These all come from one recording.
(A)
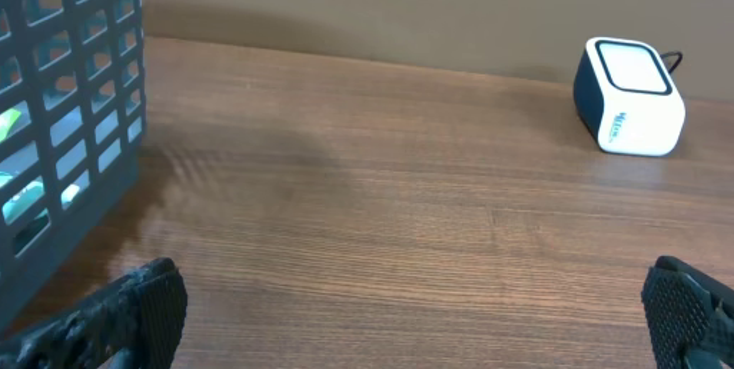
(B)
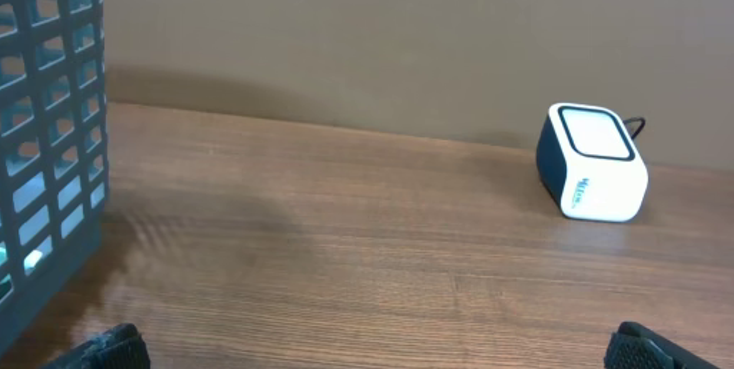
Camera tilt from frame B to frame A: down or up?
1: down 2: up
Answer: 1
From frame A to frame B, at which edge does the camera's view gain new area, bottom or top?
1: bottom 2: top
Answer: 2
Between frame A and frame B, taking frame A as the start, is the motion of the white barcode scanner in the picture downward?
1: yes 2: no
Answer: 1
